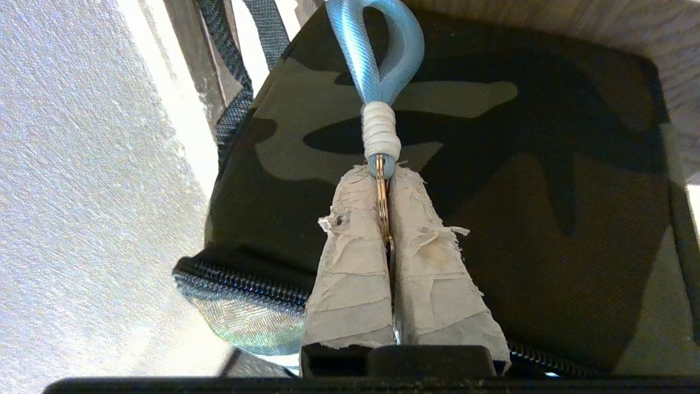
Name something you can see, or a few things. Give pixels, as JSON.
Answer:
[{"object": "black zipper coil", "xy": [240, 285]}, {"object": "thin metal ring", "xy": [383, 197]}]

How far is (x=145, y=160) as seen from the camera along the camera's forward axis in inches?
10.63

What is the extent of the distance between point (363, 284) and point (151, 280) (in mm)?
329

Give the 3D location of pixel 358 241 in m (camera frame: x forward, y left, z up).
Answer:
(0.089, -0.001, -0.011)

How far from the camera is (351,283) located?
8.0cm

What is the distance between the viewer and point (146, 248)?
0.307 metres

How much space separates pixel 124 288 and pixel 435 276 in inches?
12.28

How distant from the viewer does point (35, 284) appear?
0.727 ft

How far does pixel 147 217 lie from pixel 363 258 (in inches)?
10.73

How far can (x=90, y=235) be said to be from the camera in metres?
0.245

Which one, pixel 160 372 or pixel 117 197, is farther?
pixel 160 372

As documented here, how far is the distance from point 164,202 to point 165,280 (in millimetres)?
103

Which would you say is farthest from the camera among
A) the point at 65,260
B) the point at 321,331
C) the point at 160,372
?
the point at 160,372

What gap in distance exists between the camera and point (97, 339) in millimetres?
293

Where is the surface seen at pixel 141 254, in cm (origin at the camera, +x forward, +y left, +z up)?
(30.6, 18.5, -4.8)

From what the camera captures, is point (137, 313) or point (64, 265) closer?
point (64, 265)

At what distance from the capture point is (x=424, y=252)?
88mm

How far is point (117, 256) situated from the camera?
0.909 ft
